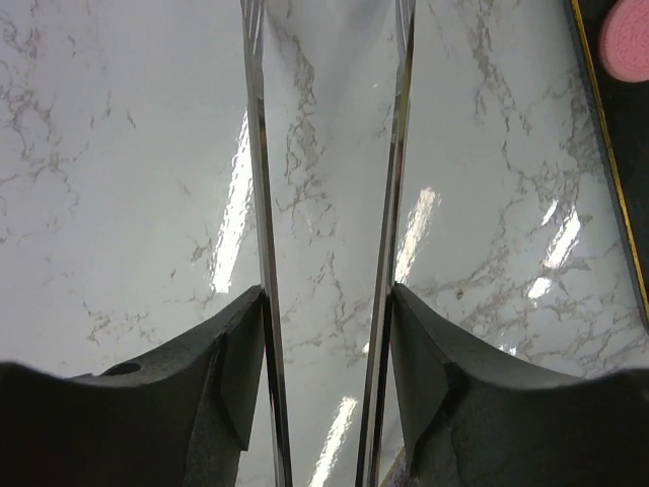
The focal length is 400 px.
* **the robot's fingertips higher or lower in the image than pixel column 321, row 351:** higher
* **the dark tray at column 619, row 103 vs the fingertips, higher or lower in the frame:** higher
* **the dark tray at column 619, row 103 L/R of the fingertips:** right
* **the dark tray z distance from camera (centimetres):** 21.4
